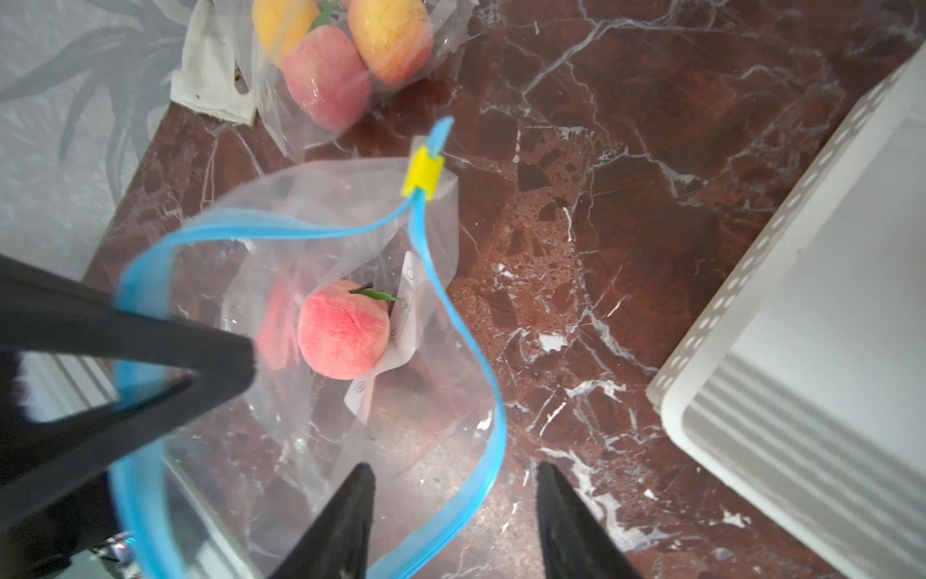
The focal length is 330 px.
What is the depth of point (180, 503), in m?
0.351
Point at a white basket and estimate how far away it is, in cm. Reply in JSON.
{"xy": [754, 391], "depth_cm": 21.9}
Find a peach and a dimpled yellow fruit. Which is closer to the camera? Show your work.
Peach: pixel (342, 332), depth: about 24.0 cm
Dimpled yellow fruit: pixel (284, 19), depth: about 29.5 cm
Depths: 24.0 < 29.5
Closer to the camera: peach
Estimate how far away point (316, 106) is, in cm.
27.8
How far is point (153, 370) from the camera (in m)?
0.097
